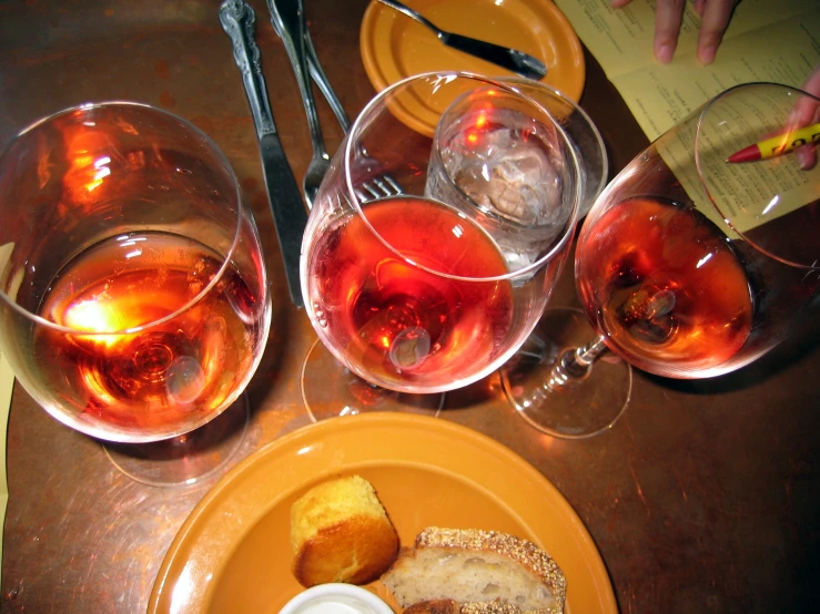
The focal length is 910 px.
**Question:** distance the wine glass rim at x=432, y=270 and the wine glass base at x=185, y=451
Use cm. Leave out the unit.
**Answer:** 15.8

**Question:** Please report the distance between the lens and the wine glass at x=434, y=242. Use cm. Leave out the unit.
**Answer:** 33.4

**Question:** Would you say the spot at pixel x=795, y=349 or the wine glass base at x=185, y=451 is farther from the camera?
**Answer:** spot at pixel x=795, y=349

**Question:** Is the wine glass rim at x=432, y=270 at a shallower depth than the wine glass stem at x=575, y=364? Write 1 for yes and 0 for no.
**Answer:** 1

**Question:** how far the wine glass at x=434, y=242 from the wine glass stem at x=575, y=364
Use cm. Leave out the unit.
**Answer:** 12.1

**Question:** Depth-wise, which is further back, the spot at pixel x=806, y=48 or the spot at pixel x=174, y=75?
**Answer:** spot at pixel x=806, y=48

